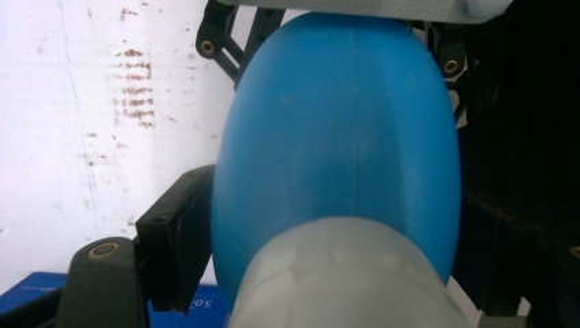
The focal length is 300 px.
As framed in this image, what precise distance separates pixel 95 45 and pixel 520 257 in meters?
0.350

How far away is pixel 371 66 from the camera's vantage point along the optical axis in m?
0.069

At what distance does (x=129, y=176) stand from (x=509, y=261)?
337mm

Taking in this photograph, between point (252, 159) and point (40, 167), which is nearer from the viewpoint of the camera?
point (252, 159)

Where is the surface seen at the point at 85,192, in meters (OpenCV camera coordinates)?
(-0.223, 0.030, 0.321)

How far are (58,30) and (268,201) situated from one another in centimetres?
32.8

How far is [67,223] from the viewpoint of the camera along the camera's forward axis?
0.329 meters

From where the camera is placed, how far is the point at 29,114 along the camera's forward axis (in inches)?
11.61

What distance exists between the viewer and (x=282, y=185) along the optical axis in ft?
0.220

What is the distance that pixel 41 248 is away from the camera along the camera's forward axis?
33.5 centimetres

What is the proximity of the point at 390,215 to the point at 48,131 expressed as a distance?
1.181 ft

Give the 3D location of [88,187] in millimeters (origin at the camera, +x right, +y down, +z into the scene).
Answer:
(-219, 25, 320)

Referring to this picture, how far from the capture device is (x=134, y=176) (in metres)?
0.320

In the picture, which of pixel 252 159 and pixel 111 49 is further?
pixel 111 49

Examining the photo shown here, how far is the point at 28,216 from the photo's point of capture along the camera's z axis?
32.4 centimetres

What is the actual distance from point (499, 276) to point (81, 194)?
37.4 centimetres

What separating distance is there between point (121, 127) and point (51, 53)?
9.0 cm

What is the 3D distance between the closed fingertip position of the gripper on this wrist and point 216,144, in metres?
0.224

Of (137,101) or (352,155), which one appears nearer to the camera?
(352,155)

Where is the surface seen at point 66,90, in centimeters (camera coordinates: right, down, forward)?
(-22.2, -7.3, 29.2)

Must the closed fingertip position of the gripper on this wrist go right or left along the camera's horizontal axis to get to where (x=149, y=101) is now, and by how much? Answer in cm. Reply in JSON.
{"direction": "left", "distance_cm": 15.2}

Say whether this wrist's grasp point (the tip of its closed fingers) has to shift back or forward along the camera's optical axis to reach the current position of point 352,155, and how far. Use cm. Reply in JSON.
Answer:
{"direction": "back", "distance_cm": 4.7}

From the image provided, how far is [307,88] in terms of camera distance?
0.226 ft

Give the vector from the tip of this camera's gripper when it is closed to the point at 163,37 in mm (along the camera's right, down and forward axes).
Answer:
(-132, -130, 172)

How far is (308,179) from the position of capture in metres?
0.066
